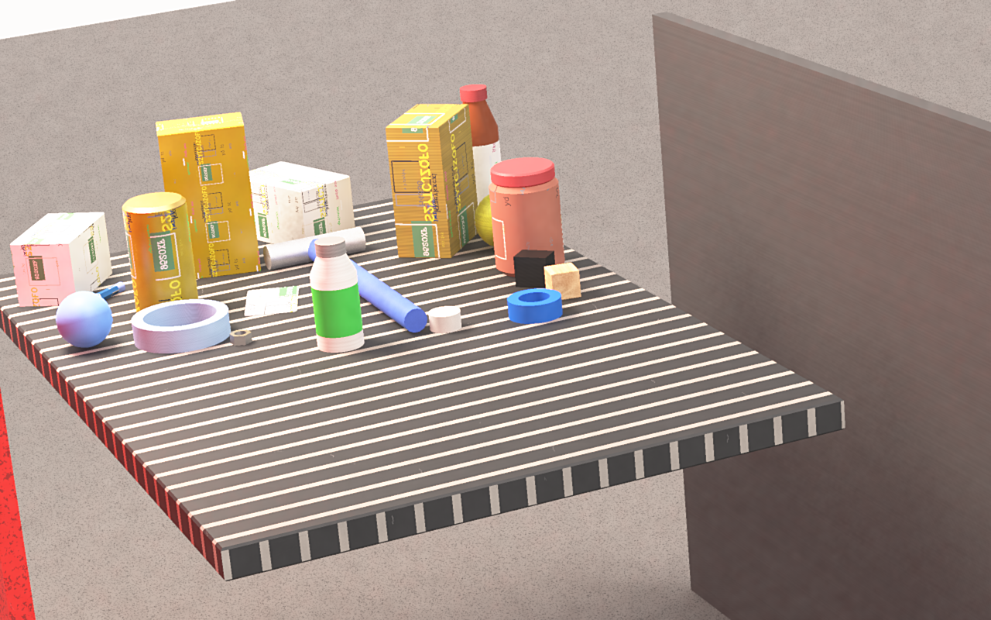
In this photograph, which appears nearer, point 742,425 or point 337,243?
point 742,425

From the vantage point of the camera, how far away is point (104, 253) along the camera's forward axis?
2.902 meters

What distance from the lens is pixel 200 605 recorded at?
3.536 meters

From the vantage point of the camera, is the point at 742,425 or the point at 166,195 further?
the point at 166,195

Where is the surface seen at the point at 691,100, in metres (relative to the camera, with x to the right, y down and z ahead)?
(0.234, -0.250, 3.159)

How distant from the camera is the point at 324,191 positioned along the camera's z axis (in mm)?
2940

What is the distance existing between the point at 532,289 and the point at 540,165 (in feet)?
0.523

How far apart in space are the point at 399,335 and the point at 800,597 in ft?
2.499

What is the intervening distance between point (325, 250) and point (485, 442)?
33.8cm

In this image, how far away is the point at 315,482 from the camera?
2.279 m

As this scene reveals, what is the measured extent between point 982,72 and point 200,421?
3824 mm

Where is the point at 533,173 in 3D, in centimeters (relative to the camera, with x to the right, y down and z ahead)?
(4.0, -14.1, 274.7)

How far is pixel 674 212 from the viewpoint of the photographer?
3.266 meters

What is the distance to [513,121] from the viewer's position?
5903 millimetres

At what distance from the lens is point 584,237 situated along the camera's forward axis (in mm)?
5003

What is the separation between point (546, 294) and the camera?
2665 millimetres

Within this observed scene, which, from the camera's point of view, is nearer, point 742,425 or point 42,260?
point 742,425

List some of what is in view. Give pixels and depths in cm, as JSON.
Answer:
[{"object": "block", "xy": [564, 280], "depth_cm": 269.4}]
